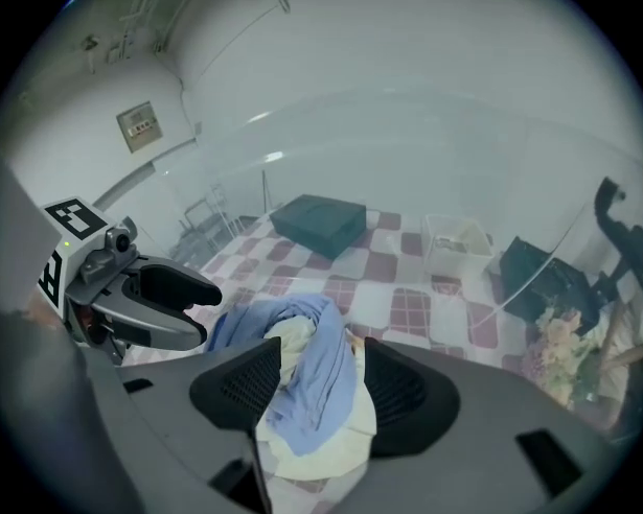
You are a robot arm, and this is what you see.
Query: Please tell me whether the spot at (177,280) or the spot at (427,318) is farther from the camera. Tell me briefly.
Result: The spot at (427,318) is farther.
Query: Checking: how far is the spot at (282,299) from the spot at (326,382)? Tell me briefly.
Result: 154 millimeters
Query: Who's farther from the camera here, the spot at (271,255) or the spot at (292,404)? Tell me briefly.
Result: The spot at (271,255) is the farther one.
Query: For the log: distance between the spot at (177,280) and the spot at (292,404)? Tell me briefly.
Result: Estimated: 191 millimeters.
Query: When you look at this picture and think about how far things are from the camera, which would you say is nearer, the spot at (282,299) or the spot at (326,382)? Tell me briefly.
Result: The spot at (326,382) is in front.
